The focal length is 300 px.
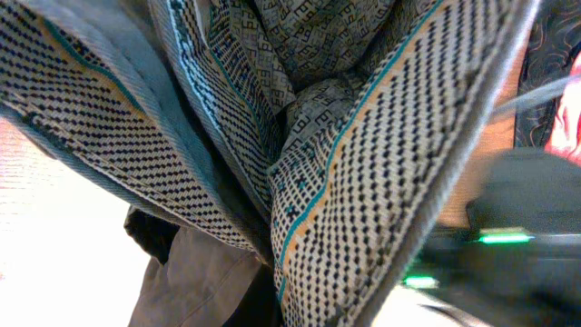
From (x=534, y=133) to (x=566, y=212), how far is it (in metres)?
0.546

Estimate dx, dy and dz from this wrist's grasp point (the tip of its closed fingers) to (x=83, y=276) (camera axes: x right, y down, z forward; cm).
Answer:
(-17.8, 6.3, 15.4)

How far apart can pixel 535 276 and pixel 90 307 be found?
32.8 cm

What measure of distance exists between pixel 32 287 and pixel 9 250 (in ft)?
0.116

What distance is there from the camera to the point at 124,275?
264 mm

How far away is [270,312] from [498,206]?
13.4cm

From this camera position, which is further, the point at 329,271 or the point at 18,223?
the point at 18,223

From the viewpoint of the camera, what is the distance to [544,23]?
0.518 metres

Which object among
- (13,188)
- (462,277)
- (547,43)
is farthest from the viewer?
(547,43)

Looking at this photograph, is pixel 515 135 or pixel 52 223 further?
pixel 515 135

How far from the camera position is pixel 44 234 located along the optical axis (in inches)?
9.12

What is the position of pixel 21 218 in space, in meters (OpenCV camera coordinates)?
(-0.208, 0.042, 0.223)

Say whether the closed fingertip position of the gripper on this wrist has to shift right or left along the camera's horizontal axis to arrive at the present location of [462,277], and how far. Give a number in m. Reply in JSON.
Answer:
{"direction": "right", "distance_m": 0.109}

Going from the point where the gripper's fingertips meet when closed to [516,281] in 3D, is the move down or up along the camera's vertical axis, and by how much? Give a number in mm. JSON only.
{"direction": "down", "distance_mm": 30}

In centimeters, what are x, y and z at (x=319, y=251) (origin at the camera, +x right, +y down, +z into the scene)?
(0.5, 1.6, 5.4)

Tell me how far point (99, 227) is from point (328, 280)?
0.264 meters

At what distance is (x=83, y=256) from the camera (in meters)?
0.247

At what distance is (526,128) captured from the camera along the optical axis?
548 mm

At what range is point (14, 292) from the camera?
0.228 meters

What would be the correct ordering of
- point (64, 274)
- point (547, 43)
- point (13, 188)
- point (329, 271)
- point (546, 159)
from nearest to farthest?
point (329, 271) < point (546, 159) < point (13, 188) < point (64, 274) < point (547, 43)

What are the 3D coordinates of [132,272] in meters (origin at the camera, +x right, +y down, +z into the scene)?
(-0.146, 0.098, 0.266)

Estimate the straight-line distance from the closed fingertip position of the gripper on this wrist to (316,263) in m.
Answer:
0.045

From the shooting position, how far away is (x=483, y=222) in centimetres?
15.1

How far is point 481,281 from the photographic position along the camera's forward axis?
176 millimetres

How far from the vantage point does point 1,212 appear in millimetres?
217

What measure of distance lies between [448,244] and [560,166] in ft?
0.255

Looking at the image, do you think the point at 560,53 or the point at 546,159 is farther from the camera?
the point at 560,53
